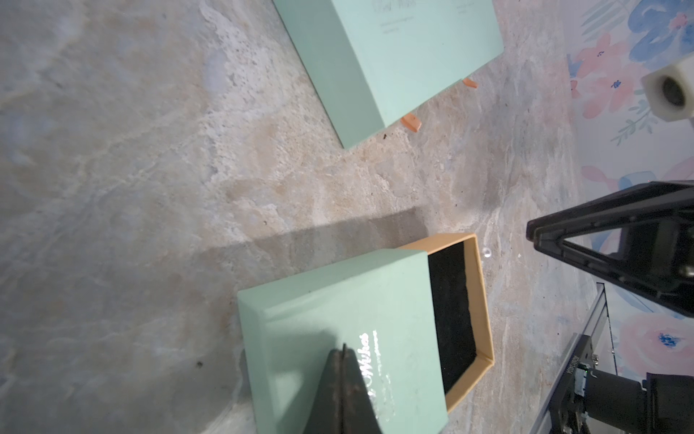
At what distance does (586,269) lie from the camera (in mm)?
164

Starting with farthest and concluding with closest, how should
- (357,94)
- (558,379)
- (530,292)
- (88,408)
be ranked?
(558,379) > (530,292) > (357,94) > (88,408)

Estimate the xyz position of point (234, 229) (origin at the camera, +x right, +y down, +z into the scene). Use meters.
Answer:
(-0.047, 0.004, 0.106)

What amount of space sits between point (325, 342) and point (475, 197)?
205 millimetres

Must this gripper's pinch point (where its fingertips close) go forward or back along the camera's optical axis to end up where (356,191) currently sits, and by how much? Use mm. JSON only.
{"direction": "forward", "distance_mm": 48}

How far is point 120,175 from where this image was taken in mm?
86

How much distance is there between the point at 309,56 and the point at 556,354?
17.92 inches

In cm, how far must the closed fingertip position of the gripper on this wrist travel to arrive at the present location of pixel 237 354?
4.5

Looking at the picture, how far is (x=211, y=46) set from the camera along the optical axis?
0.105 m

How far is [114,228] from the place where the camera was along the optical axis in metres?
0.084

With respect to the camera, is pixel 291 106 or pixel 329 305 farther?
pixel 291 106

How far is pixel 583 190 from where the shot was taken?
47.1 centimetres

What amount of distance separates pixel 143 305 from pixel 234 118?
7.8 centimetres

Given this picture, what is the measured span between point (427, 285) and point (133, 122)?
13.9 cm

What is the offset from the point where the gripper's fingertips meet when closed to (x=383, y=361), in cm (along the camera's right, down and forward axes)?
(1.7, 0.6, 0.7)

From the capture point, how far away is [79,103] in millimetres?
82

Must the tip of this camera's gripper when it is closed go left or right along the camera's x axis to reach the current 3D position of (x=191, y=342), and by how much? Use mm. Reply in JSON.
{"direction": "left", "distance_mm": 59}

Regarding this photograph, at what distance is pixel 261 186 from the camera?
11.3 cm

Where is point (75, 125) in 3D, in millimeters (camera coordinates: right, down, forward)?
(-89, -30, 81)

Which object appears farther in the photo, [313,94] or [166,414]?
[313,94]

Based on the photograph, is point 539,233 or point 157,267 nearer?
point 157,267

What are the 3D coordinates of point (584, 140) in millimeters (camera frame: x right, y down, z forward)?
(517, -158, 517)

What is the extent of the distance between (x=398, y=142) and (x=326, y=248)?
0.300ft

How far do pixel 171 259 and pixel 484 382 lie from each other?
265 mm

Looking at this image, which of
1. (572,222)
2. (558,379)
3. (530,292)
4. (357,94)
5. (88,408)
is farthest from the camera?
(558,379)

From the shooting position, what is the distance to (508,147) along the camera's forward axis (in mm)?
286

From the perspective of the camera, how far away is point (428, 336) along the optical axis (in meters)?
0.119
